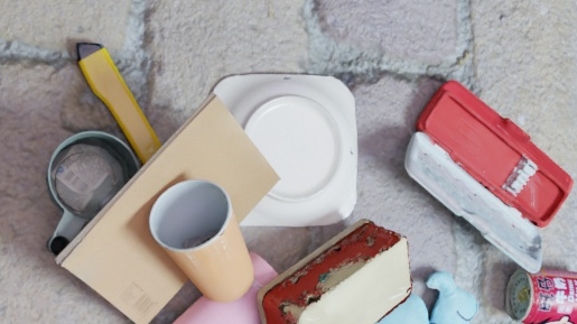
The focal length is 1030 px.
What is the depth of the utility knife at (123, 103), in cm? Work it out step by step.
Edge pixels: (80, 42), (149, 159)
Real size parallel to the image plane: about 13.7 cm
Size in the image = sqrt((149 - 80)^2 + (159 - 42)^2) = 136 px
Distance = focal length * real size / size in the image = 1030 * 13.7 / 136 = 103.8 cm
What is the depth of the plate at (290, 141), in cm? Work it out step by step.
Edge pixels: (284, 73), (284, 227)
Real size parallel to the image plane: about 16.3 cm
Size in the image = 227 - 73 = 154 px
Distance = focal length * real size / size in the image = 1030 * 16.3 / 154 = 109.0 cm
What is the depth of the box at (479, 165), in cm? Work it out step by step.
Edge pixels: (420, 114), (551, 221)
Real size parallel to the image plane: about 18.9 cm
Size in the image = sqrt((551 - 420)^2 + (221 - 114)^2) = 169 px
Distance = focal length * real size / size in the image = 1030 * 18.9 / 169 = 115.2 cm
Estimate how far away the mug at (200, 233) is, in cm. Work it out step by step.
Edge pixels: (178, 181), (221, 302)
Real size parallel to the image plane: about 12.3 cm
Size in the image = sqrt((221 - 178)^2 + (302 - 181)^2) = 128 px
Distance = focal length * real size / size in the image = 1030 * 12.3 / 128 = 99.0 cm
